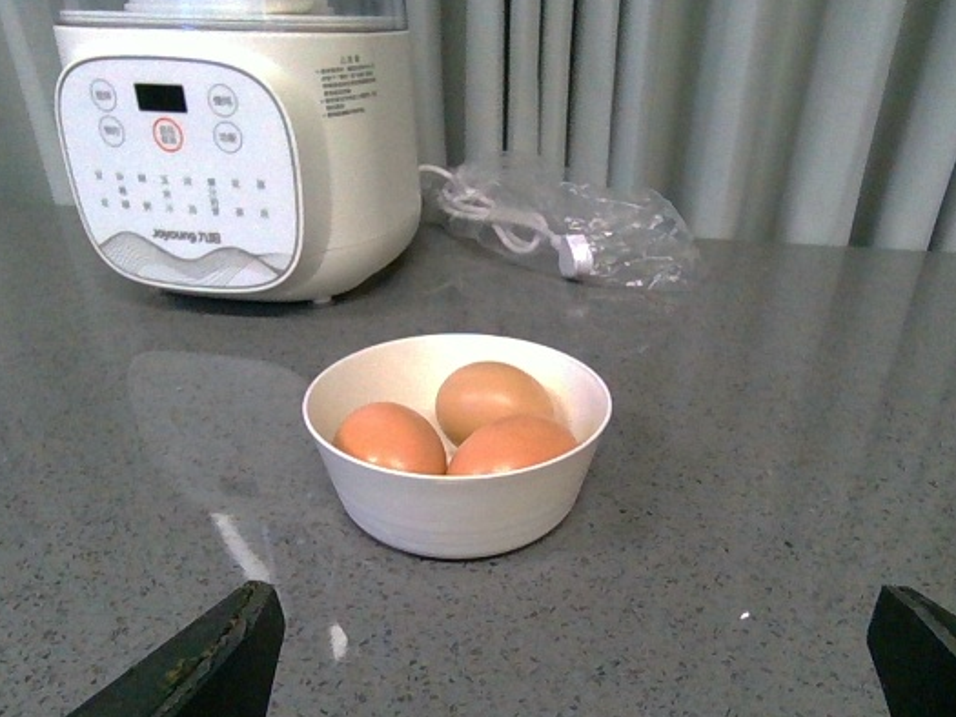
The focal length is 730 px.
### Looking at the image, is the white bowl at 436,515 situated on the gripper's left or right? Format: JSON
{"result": "left"}

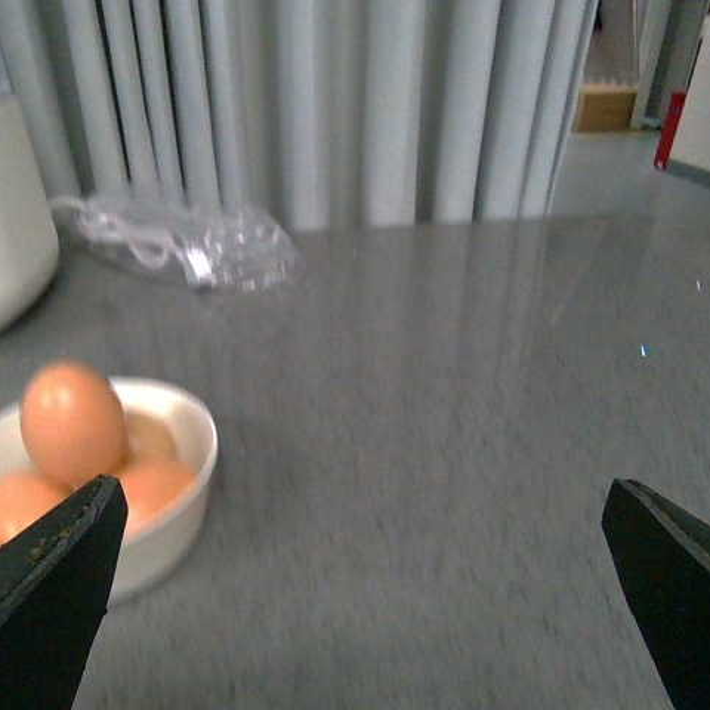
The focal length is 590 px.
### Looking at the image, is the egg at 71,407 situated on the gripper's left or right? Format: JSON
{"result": "left"}

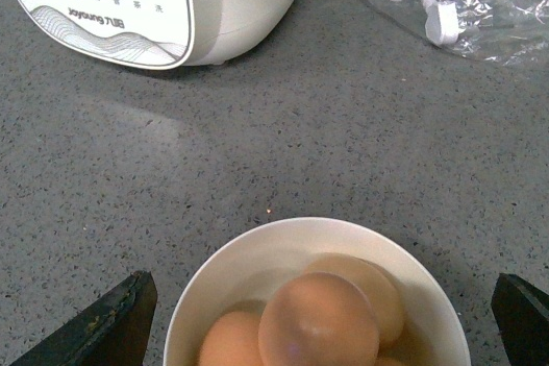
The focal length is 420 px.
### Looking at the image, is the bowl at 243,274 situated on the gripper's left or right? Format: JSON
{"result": "left"}

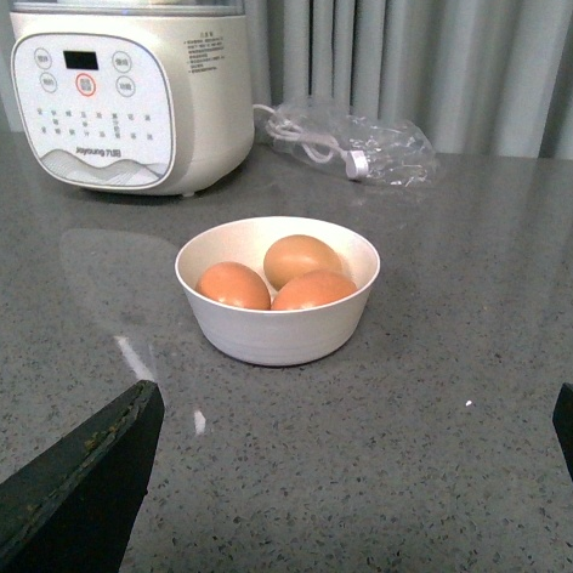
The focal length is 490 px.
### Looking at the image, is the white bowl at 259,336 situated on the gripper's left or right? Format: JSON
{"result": "left"}

